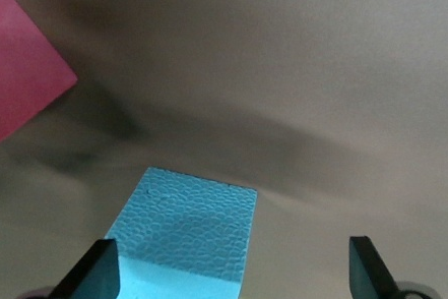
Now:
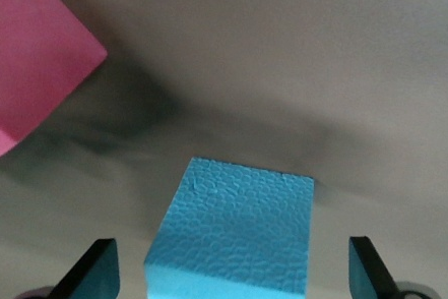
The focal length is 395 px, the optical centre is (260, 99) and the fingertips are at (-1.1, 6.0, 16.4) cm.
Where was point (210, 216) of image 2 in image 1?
[161, 215]
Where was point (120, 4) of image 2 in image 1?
[93, 38]
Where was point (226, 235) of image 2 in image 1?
[174, 232]
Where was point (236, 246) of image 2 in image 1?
[182, 241]
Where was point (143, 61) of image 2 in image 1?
[109, 86]
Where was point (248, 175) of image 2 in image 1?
[198, 184]
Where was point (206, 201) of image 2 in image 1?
[159, 204]
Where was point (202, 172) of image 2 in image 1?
[157, 179]
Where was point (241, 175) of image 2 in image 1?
[192, 184]
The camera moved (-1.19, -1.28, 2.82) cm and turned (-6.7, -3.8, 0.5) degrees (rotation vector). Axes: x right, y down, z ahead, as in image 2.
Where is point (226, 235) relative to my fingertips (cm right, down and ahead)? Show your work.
Match in image 1: (174, 232)
Lens distortion: small
Without the rotation = (174, 232) rotated by (6.7, 3.8, -0.5) degrees = (204, 182)
Shift in y = 182 - 235 = -53 px
Pixels from centre = 182 - 99 = 83 px
Depth = (focal length × move down - pixels from centre × move ahead) / shift = (395 × (-1.28) - 83 × 2.82) / (-53) = (-505.6 - 234.06) / (-53) = -739.66 / (-53) = 14.0 cm
Right of the camera = (x - centre x) × depth / focal length = (226 - 260) × 14.0 / 395 = -1.2 cm
Down from the camera = (y - centre y) × depth / focal length = (235 - 99) × 14.0 / 395 = 4.8 cm
From the fingertips = (right, down, depth) - fingertips = (-1.2, 4.8, 14.0) - (-1.1, 6.0, 16.4) = (-0.1, -1.2, -2.4) cm
Between the fingers? maybe
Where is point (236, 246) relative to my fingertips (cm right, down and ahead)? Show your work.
Match in image 1: (182, 241)
Lens distortion: small
Without the rotation = (182, 241) rotated by (6.7, 3.8, -0.5) degrees = (212, 190)
Shift in y = 190 - 246 = -56 px
Pixels from centre = 190 - 99 = 91 px
Depth = (focal length × move down - pixels from centre × move ahead) / shift = (395 × (-1.28) - 91 × 2.82) / (-56) = (-505.6 - 256.62) / (-56) = -762.22 / (-56) = 13.6 cm
Right of the camera = (x - centre x) × depth / focal length = (236 - 260) × 13.6 / 395 = -0.8 cm
Down from the camera = (y - centre y) × depth / focal length = (246 - 99) × 13.6 / 395 = 5.1 cm
From the fingertips = (right, down, depth) - fingertips = (-0.8, 5.1, 13.6) - (-1.1, 6.0, 16.4) = (0.3, -0.9, -2.8) cm
Between the fingers? maybe
